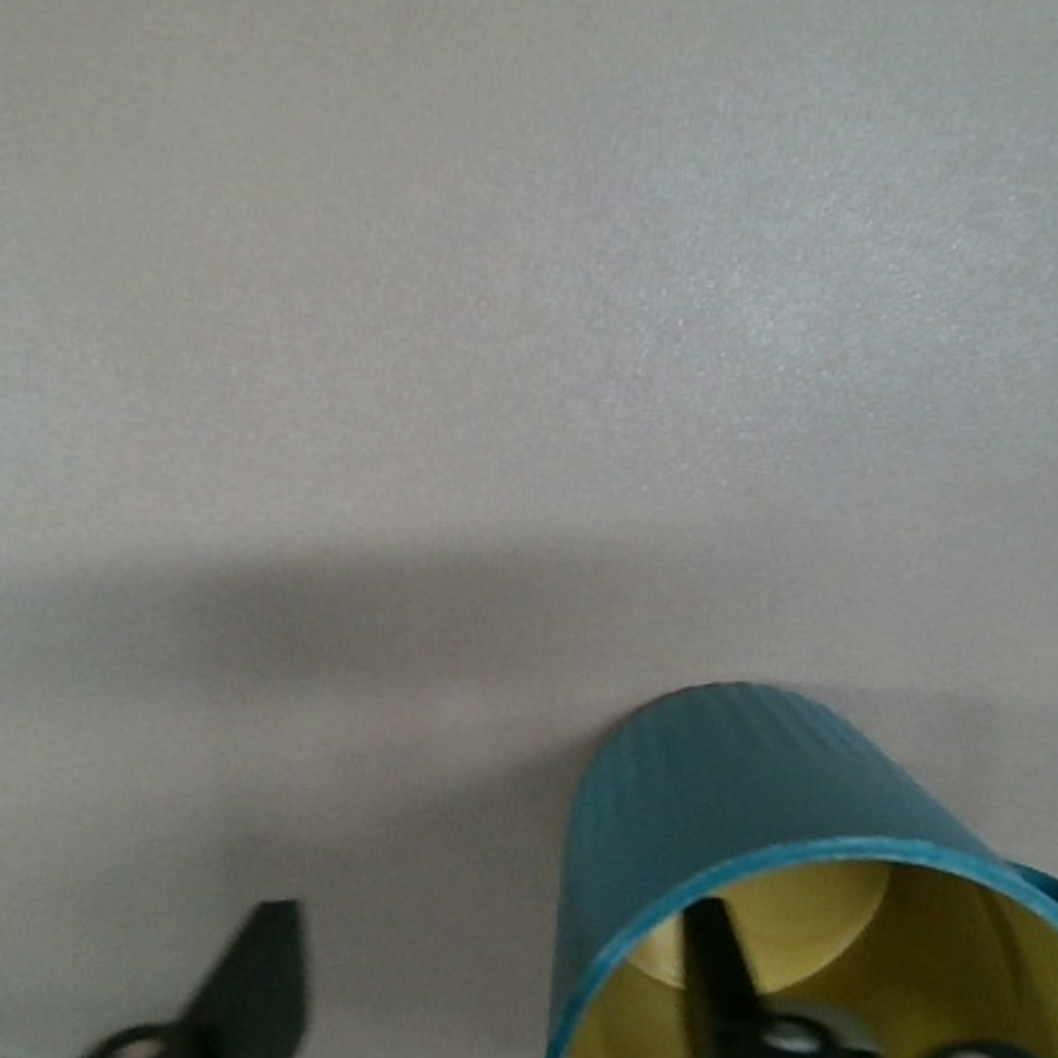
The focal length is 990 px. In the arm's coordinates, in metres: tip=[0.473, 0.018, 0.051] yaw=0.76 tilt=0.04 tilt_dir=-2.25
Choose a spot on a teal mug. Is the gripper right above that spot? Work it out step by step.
Teal mug: pixel (886, 924)
Spot straight below the gripper: (516, 818)
Gap right in the image: about 0.079 m
Gap up in the image: about -0.020 m
Image right, in the arm's axes = (cos(yaw), sin(yaw)) = (cos(0.76), sin(0.76)) = (0.725, 0.689)
Image up, in the arm's axes = (-sin(yaw), cos(yaw)) = (-0.689, 0.725)
Move = gap right * image right + gap up * image up = 0.079 * (0.725, 0.689) + (-0.020) * (-0.689, 0.725) = (0.071, 0.040) m
Target = tip + move = (0.473, 0.018) + (0.071, 0.040) = (0.544, 0.058) m
Length of the move = sqrt(0.071^2 + 0.040^2) = 0.081 m
Lined up (within 0.02 m)? 0.081 >= 0.02, so no
